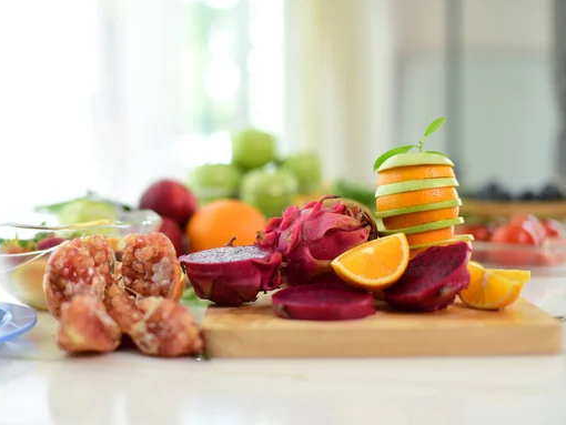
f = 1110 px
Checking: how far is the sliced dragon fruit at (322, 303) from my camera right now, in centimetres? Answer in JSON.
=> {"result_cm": 91.5}
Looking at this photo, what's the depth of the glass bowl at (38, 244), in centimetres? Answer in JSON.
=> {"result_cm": 104.7}
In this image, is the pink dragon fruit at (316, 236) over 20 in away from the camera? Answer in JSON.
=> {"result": true}
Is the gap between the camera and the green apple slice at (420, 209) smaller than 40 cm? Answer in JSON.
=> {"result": false}
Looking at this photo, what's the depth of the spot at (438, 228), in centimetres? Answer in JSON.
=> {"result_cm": 97.5}
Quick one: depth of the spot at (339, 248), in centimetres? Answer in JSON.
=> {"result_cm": 96.4}
